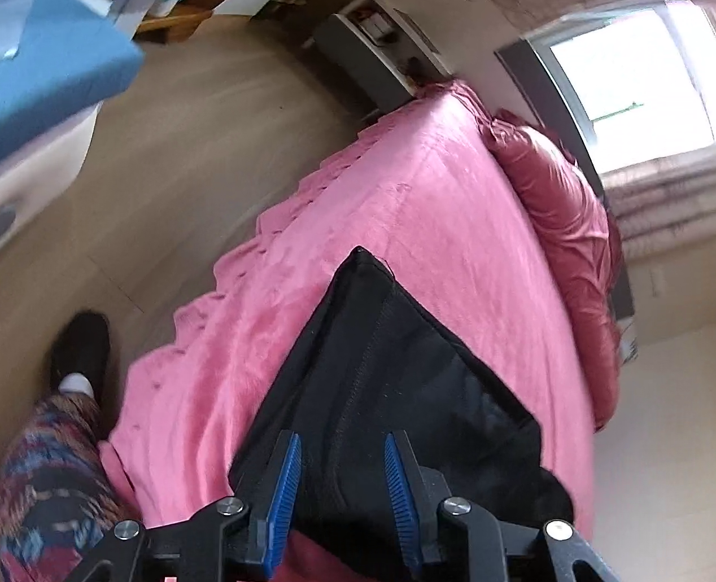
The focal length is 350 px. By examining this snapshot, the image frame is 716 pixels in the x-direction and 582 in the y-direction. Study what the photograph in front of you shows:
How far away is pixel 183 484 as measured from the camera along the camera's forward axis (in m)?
0.155

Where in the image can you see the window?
(642,59)

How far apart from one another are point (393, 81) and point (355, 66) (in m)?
0.188

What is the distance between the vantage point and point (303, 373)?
20.9 centimetres

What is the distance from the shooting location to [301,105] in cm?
118.8

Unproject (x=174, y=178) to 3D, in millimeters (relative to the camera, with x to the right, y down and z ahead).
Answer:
(-414, -276, 696)

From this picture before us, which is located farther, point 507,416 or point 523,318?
point 523,318

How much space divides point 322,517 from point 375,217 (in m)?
0.292

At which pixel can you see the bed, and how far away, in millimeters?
(378, 233), 348 millimeters

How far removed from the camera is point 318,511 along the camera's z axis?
6.10 inches

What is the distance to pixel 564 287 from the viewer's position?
1213 millimetres

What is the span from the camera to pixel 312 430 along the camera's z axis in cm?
18.2

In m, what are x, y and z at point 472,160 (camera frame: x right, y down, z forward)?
(0.268, -0.316, 0.750)

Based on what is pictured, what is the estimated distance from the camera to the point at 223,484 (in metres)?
0.156

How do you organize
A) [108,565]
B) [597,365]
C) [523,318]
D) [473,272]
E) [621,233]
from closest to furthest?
[108,565] → [473,272] → [523,318] → [597,365] → [621,233]

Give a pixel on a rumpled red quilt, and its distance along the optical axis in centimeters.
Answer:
(569, 223), 110.7 centimeters

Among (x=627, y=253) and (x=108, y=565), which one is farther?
(x=627, y=253)

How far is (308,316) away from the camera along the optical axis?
0.249m

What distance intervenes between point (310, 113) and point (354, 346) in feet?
4.024

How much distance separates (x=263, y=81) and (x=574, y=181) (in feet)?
3.990
